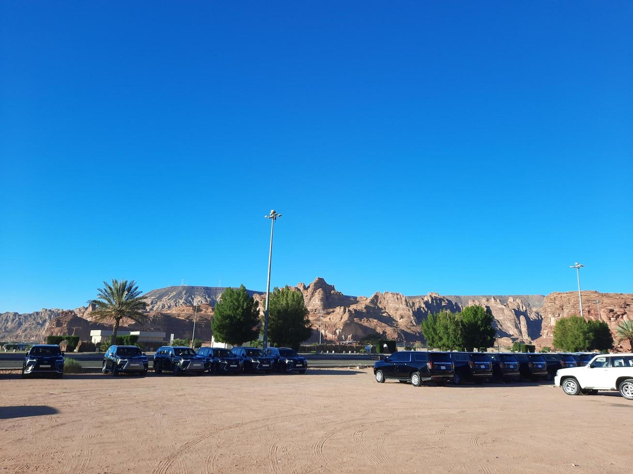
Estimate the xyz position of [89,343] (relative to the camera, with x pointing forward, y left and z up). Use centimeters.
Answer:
(6322, 3034, -1420)

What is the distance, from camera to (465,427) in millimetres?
10680

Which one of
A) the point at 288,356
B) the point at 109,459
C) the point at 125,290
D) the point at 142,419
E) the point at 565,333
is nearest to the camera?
the point at 109,459

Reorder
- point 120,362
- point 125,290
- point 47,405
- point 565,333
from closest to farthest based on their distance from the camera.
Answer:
point 47,405 < point 120,362 < point 125,290 < point 565,333

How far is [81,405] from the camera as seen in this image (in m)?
13.0

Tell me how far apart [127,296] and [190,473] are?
44.7 m

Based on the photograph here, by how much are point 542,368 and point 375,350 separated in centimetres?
5156

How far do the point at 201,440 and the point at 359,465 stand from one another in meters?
3.20

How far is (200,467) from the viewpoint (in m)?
6.91

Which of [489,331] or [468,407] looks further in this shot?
[489,331]

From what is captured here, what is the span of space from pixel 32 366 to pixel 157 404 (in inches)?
483

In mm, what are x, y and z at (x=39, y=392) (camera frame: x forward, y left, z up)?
(16156, 9458, -5316)

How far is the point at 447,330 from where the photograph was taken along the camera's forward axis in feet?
171

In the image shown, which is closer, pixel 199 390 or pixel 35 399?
pixel 35 399

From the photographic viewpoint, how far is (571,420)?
12.1m

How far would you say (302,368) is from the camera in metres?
29.2

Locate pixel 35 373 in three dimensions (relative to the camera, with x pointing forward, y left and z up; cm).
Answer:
(2206, 1310, -638)

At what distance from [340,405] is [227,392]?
16.3ft

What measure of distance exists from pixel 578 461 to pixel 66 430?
9.43 metres

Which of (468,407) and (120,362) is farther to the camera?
(120,362)

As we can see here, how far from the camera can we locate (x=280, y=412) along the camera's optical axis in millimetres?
12359

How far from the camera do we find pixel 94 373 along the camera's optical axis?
25922 mm
